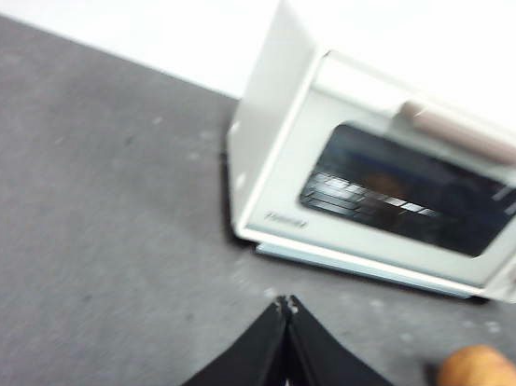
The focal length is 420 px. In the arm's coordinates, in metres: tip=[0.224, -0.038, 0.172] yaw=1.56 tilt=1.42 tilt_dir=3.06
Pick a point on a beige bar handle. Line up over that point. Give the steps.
Beige bar handle: pixel (439, 126)
Where the gripper would land: below the picture
Gap right in the picture ≈ 0.111 m
Gap up in the picture ≈ 0.223 m
Picture right, in the arm's axes = (cos(yaw), sin(yaw)) = (cos(1.56), sin(1.56)) = (0.011, 1.000)
Picture up, in the arm's axes = (-sin(yaw), cos(yaw)) = (-1.000, 0.011)
Move = gap right × picture right + gap up × picture up = 0.111 × (0.011, 1.000) + 0.223 × (-1.000, 0.011) = (-0.222, 0.113) m
Target = tip + move = (0.224, -0.038) + (-0.222, 0.113) = (0.002, 0.075) m
Distance to move = √((-0.222)² + 0.113²) = 0.249 m
Lined up before the move (within 0.02 m)? 0.249 ≥ 0.02, so no
